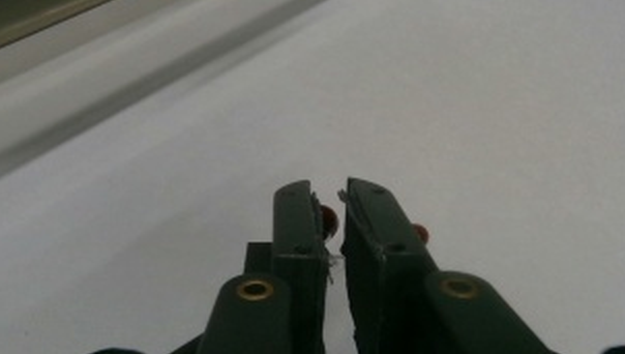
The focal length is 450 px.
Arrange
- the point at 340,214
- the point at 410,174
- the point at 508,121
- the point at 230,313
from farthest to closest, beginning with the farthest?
1. the point at 508,121
2. the point at 410,174
3. the point at 340,214
4. the point at 230,313

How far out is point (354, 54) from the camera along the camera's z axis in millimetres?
190

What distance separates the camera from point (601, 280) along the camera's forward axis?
0.154 m

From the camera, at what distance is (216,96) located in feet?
0.550

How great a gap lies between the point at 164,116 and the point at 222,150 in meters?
0.025

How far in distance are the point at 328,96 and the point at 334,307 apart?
87 mm

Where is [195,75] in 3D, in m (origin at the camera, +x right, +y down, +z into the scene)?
(-0.045, -0.039, 0.171)

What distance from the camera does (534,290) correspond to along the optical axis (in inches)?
5.83

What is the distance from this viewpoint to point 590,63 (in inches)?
8.26

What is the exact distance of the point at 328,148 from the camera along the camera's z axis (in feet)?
0.537

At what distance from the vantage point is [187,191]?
0.146 m

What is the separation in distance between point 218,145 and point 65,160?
0.167 ft

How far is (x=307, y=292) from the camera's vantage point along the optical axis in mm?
80

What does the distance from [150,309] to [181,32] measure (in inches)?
4.43

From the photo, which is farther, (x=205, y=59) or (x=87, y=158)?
(x=205, y=59)

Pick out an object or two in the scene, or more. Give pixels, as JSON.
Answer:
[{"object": "tiny red-brown bead-like component", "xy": [330, 220]}]

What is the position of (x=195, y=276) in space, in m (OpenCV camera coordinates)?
(-0.035, 0.030, 0.132)

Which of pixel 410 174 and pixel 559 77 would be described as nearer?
pixel 410 174
